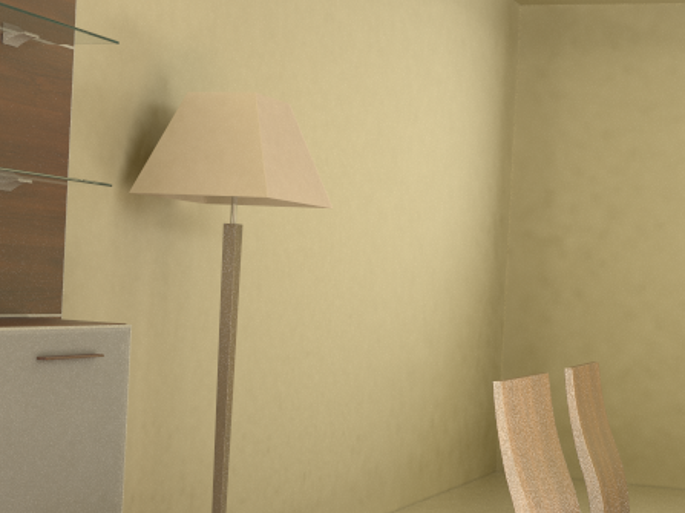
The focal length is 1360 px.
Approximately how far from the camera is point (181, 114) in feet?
15.0

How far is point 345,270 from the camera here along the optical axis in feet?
20.7

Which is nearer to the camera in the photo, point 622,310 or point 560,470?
point 560,470

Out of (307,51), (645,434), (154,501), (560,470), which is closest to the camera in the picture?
(560,470)

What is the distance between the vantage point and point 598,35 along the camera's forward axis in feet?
27.7

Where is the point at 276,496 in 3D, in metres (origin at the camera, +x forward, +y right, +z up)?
(5.73, -0.27, -1.01)

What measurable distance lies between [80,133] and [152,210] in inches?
19.2

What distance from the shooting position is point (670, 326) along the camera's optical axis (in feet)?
26.9

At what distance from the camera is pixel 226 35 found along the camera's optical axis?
5191 millimetres

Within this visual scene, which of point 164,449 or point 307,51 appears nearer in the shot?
point 164,449

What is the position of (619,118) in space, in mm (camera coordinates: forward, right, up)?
(8382, 1728, 863)

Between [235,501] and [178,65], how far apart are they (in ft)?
5.64

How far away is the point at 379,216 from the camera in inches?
262

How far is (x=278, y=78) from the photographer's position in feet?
18.4

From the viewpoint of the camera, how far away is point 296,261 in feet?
19.1

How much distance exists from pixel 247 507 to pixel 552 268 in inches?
142

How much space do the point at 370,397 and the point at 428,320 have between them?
86cm

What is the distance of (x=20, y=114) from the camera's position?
13.2ft

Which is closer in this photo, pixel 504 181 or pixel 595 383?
pixel 595 383

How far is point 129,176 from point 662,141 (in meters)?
4.54

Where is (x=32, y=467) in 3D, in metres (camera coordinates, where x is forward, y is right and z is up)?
(3.57, -0.78, -0.54)

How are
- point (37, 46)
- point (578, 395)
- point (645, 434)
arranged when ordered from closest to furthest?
point (578, 395)
point (37, 46)
point (645, 434)

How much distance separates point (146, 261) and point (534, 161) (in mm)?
4329
